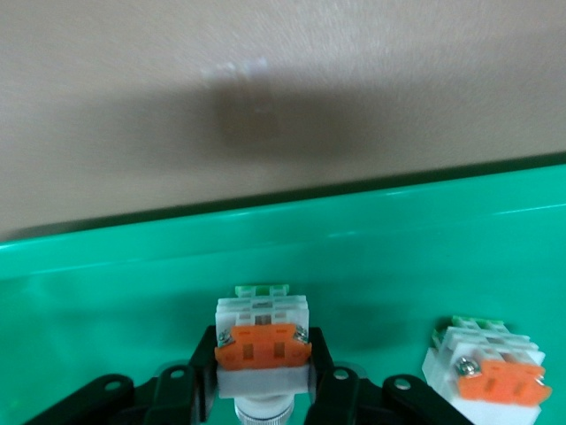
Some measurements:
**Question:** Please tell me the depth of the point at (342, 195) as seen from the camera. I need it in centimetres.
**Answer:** 14.0 centimetres

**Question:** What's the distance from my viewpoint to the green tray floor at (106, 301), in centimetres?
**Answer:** 16.9 centimetres

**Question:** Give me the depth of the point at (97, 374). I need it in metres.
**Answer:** 0.186 metres

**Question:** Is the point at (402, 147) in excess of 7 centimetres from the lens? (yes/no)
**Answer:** yes

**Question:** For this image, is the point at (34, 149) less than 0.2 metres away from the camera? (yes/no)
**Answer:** yes

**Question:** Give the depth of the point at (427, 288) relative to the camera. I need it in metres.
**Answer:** 0.163 metres

